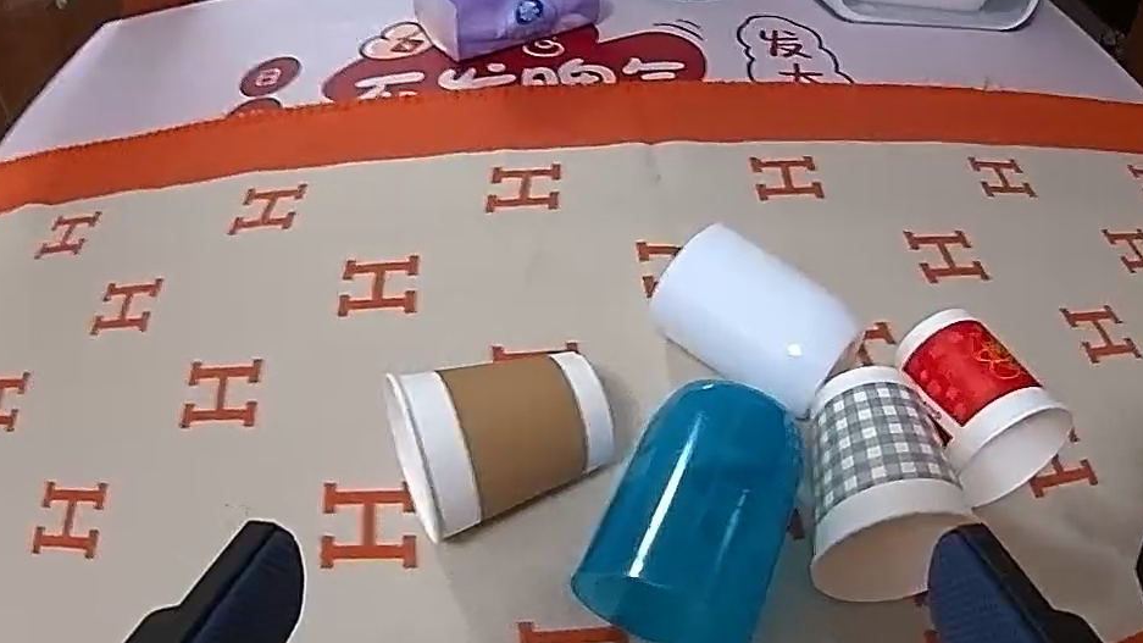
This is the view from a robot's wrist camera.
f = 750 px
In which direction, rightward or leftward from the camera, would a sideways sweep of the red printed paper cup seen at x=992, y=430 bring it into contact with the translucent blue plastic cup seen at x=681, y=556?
leftward
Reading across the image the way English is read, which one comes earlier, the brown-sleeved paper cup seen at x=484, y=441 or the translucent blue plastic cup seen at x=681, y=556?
the brown-sleeved paper cup
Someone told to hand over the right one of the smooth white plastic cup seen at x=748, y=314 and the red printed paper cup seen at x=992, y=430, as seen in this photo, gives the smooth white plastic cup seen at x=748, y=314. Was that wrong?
yes
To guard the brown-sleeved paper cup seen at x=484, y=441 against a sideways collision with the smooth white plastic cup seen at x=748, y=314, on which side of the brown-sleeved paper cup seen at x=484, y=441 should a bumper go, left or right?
right
